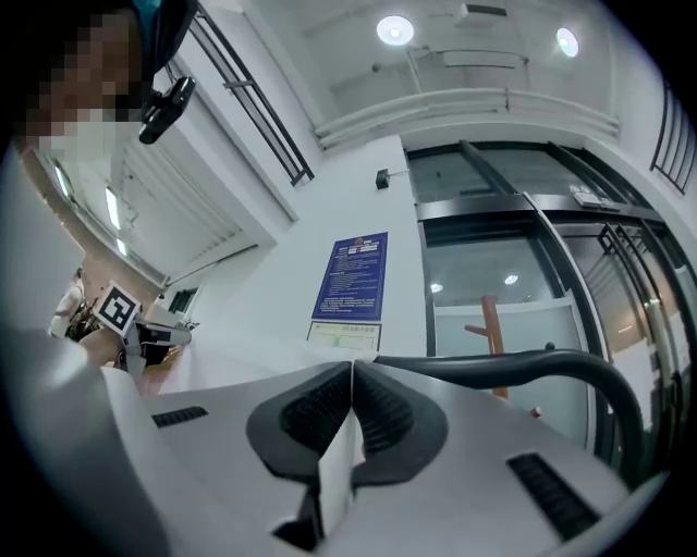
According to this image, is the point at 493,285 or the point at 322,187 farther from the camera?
the point at 322,187

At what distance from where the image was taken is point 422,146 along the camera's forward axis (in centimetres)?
204.6

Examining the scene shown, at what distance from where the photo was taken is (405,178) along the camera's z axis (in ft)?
3.461

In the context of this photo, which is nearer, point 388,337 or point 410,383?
point 410,383

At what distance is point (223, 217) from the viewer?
1.440 metres

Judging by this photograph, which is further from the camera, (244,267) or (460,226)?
(244,267)

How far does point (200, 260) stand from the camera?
206.4 cm

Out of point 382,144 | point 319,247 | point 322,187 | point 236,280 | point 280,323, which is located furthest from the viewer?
point 382,144

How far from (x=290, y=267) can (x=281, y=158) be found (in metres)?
1.492

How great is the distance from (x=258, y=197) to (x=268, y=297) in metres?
0.801

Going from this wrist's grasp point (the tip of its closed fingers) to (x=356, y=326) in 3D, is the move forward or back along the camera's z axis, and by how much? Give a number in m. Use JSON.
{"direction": "forward", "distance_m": 0.470}

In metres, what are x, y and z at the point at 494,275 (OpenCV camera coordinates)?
(0.872, -0.034, 0.836)

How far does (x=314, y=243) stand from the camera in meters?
1.012

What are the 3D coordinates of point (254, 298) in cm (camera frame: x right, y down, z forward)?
(-63.8, 11.2, 96.4)

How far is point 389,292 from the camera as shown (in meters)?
0.606

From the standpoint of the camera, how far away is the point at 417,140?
1994 mm

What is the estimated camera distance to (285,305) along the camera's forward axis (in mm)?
798

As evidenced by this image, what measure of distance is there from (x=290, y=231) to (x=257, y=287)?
1.819 feet

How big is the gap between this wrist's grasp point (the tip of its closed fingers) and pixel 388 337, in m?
0.444

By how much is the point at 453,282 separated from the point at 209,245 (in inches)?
113.43

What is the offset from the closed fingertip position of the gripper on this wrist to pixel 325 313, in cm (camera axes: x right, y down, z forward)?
(-11.0, 8.1, 55.6)

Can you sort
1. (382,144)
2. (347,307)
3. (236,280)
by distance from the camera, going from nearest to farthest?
(347,307) < (236,280) < (382,144)

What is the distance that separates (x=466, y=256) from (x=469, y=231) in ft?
0.709

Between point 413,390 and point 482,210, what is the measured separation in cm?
136.7

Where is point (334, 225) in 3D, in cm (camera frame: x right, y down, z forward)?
(-12.1, -36.0, 103.1)

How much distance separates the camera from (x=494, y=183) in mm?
1244

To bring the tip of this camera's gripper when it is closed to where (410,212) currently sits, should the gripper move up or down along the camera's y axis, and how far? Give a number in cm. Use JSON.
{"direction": "up", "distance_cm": 42.2}
